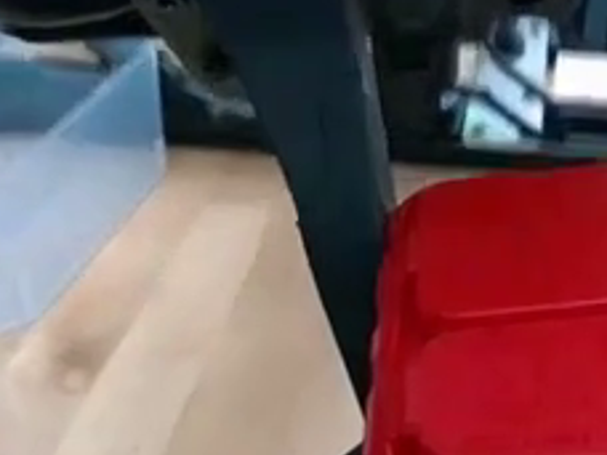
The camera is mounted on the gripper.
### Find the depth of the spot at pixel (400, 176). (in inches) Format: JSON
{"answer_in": 22.2}

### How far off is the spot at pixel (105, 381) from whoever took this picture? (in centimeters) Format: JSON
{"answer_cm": 43.5}

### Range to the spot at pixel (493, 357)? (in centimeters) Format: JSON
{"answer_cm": 7.8}

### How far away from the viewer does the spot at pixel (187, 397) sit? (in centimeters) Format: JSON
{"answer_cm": 42.0}

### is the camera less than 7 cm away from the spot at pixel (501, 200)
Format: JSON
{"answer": false}

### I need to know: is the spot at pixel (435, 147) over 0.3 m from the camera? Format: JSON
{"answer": true}

